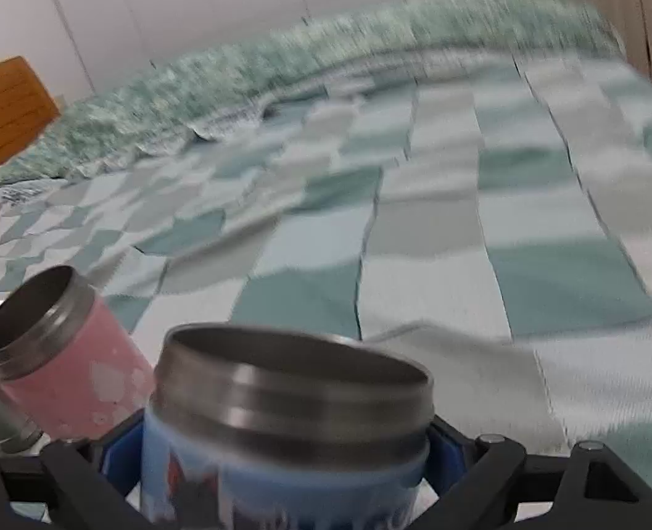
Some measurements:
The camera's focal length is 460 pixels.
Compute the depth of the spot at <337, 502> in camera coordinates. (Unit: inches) 3.4 in
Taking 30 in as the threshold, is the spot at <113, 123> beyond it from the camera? Yes
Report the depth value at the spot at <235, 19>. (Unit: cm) 199.4 cm
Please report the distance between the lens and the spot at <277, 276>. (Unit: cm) 38.7 cm
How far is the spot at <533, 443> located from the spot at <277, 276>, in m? 0.255 m
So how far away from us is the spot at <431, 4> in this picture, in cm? 90.0 cm
